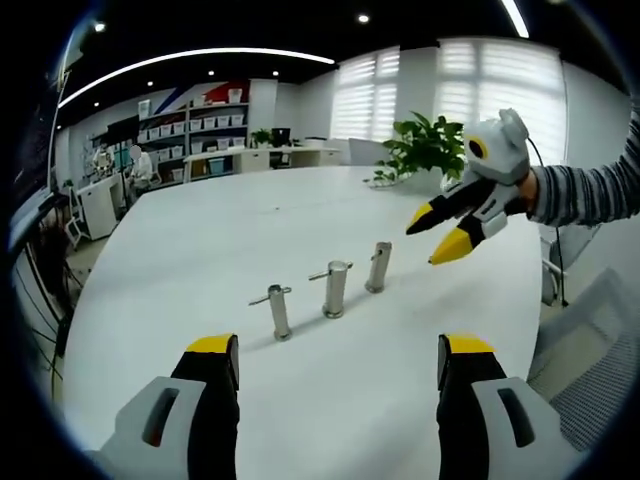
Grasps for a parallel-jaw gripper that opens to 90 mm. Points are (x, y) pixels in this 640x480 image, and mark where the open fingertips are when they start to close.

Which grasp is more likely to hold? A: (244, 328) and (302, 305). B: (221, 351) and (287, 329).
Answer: A

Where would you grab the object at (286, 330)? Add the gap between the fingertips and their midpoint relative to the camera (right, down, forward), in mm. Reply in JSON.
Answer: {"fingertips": [[248, 310], [299, 314]], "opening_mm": 49, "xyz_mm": [-56, 63, 184]}

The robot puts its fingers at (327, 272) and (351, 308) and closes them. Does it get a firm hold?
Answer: Yes

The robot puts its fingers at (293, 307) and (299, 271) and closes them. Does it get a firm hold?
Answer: No

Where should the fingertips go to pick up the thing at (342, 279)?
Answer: [[307, 282], [362, 299]]

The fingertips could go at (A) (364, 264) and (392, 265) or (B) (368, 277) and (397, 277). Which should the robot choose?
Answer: A

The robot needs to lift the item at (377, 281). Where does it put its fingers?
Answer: [[358, 267], [399, 264]]

